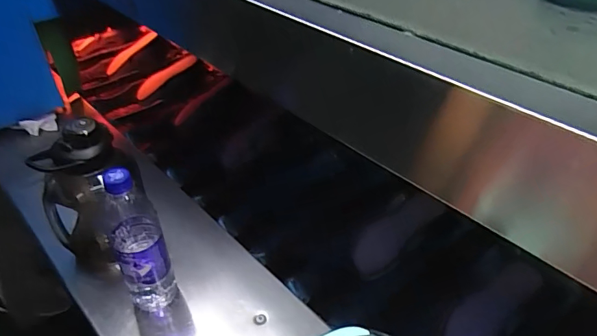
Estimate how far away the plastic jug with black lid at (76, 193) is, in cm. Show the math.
Endpoints: (61, 125), (114, 264)
Actual span ≈ 22.3 cm
Apparent span = √((114 − 61)² + (264 − 125)²) = 149 px
Focal length ≈ 440 px
Depth = focal length × actual span ÷ apparent span = 440 × 22.3 ÷ 149 = 65.9 cm
